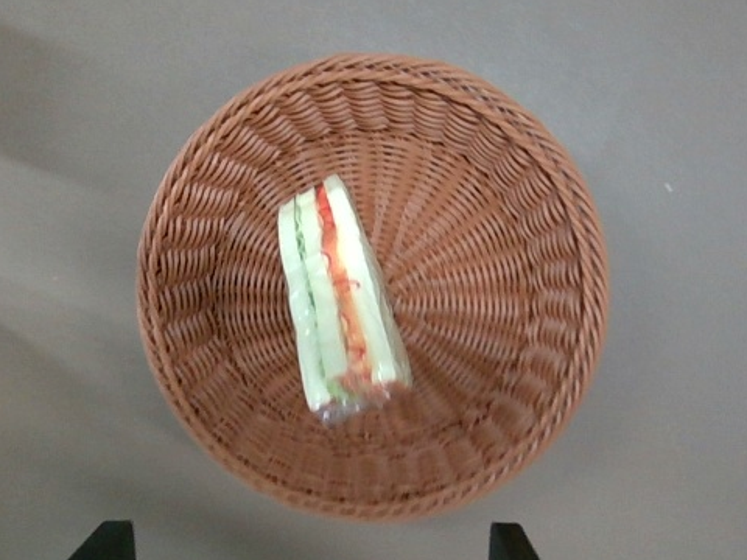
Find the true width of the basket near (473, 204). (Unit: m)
Approximately 0.288 m.
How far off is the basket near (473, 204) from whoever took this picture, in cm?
I'd estimate 39.5 cm.
